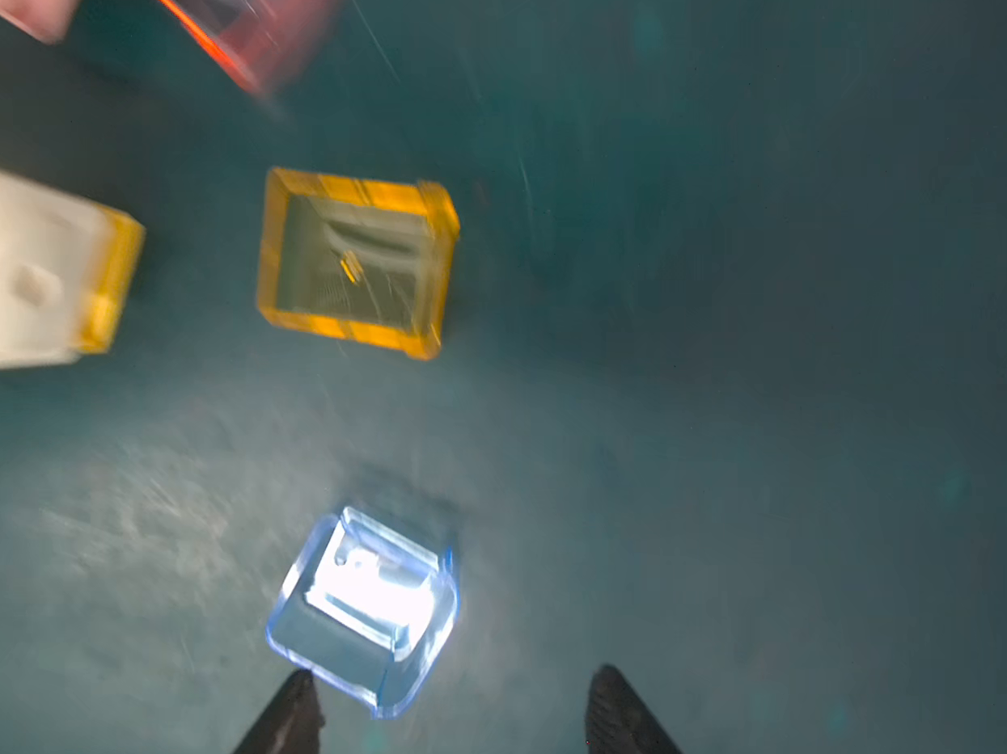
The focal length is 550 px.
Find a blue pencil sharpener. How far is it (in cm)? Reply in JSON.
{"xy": [365, 613], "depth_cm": 22.3}
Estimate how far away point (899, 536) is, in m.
0.226
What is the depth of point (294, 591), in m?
0.221
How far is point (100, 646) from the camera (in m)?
0.223
